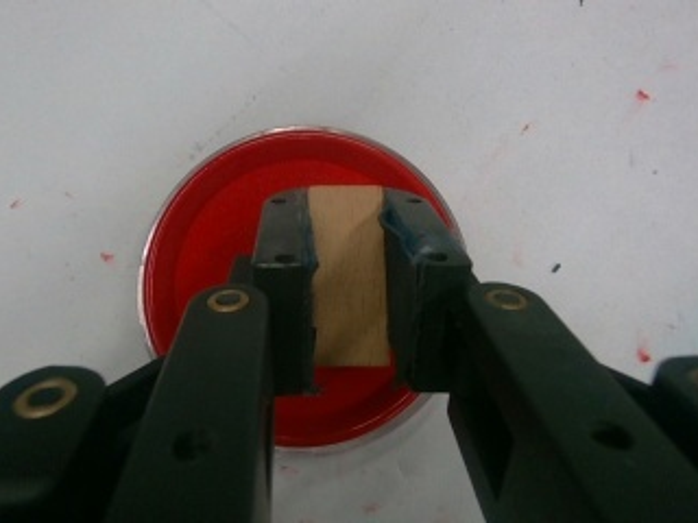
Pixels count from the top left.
Is the red ink dish at 208,232 in front of pixel 686,373, as seen from the camera?
Answer:
no
Is pixel 382,232 in front of pixel 470,393, as seen from the camera?
Answer:
no
Is pixel 419,271 in front of pixel 142,166, as seen from the camera?
Answer:
yes
Is pixel 365,197 in front of pixel 500,384, as seen from the camera?
Answer:
no
The red ink dish at 208,232 from pixel 686,373, distance (centimetres)?
Answer:
9.7 cm
